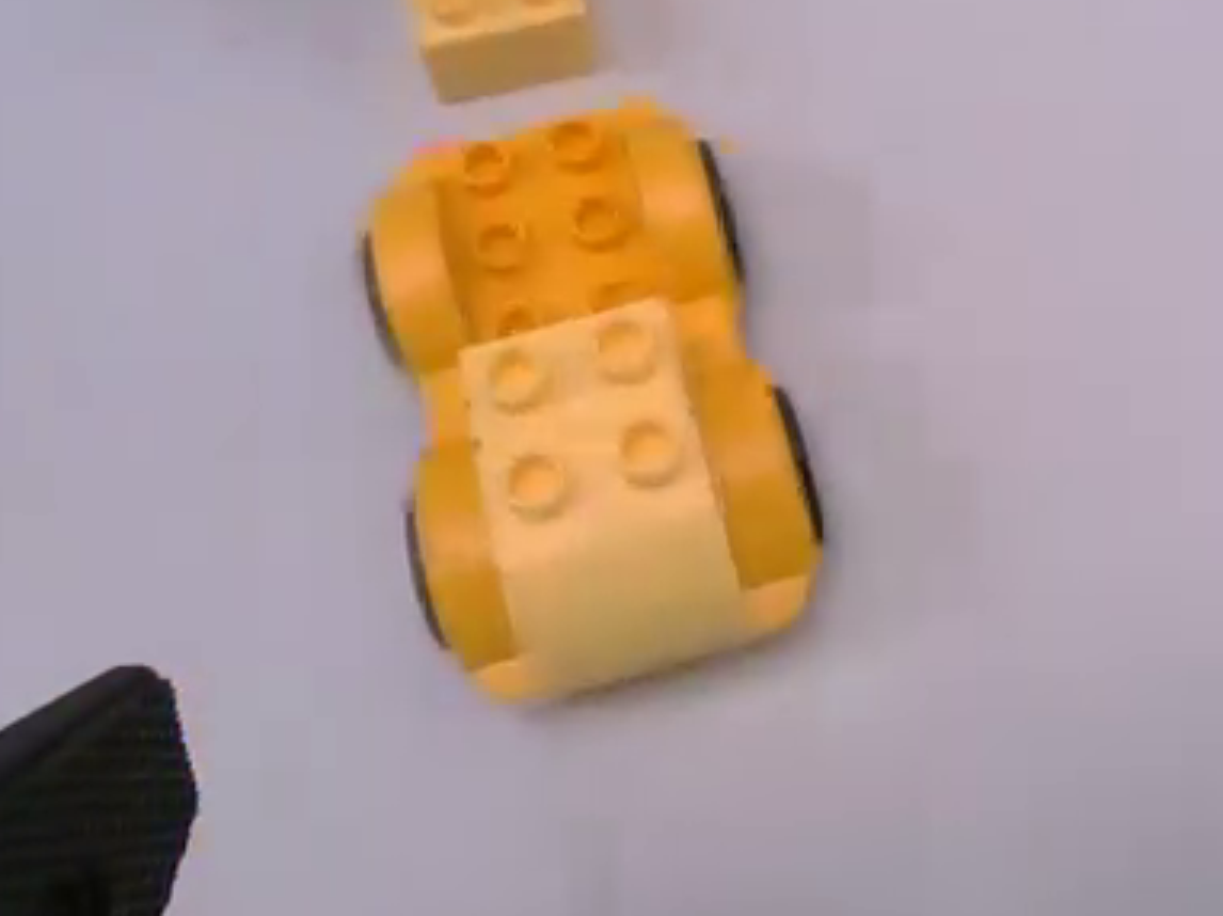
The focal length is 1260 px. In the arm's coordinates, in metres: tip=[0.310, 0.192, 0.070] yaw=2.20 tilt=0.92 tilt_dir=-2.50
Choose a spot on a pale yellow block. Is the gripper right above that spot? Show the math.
Pale yellow block: pixel (597, 488)
Spot straight below the gripper: (801, 816)
Gap right in the picture ≈ -0.028 m
Gap up in the picture ≈ 0.040 m
Picture right, in the arm's axes = (cos(yaw), sin(yaw)) = (cos(2.20), sin(2.20)) = (-0.589, 0.808)
Picture up, in the arm's axes = (-sin(yaw), cos(yaw)) = (-0.808, -0.589)
Move = gap right × picture right + gap up × picture up = -0.028 × (-0.589, 0.808) + 0.040 × (-0.808, -0.589) = (-0.016, -0.046) m
Target = tip + move = (0.310, 0.192) + (-0.016, -0.046) = (0.294, 0.146) m
Distance to move = √((-0.016)² + (-0.046)²) = 0.049 m
Lined up (within 0.02 m)? 0.049 ≥ 0.02, so no
